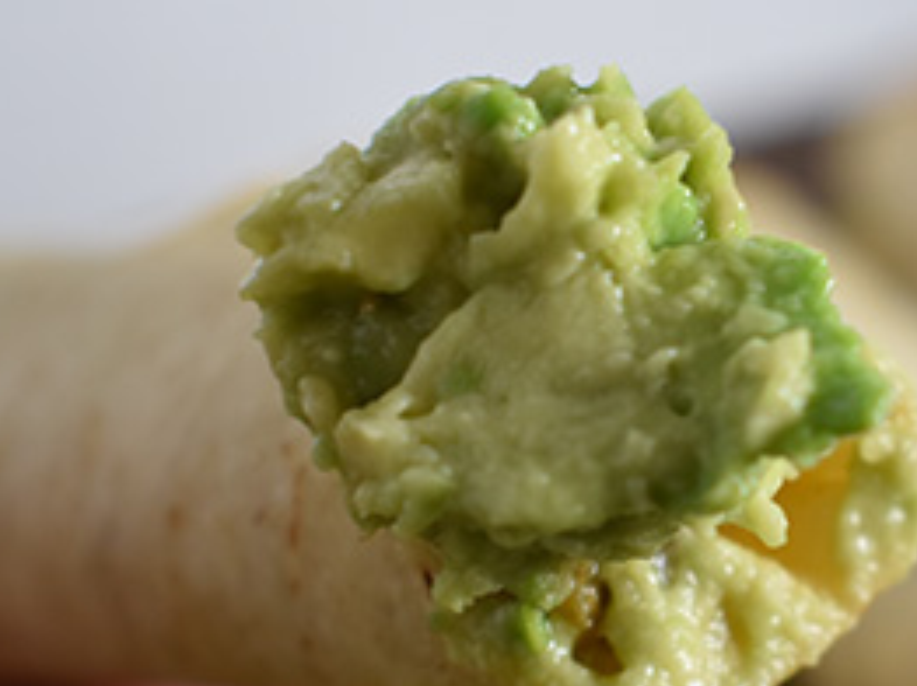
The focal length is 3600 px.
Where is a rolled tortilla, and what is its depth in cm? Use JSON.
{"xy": [257, 554], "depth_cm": 24.1}
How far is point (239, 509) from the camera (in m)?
0.242
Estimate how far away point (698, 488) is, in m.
0.207
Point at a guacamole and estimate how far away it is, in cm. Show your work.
Location: (589, 393)
Edge pixels: (351, 148), (820, 645)
Apparent size = √((820 - 351)² + (645 - 148)²) = 683 px
Physical size ≈ 4.1 cm
Distance = focal length · physical size / apparent size = 3600 · 4.1 / 683 = 21.6 cm
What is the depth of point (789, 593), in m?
0.221
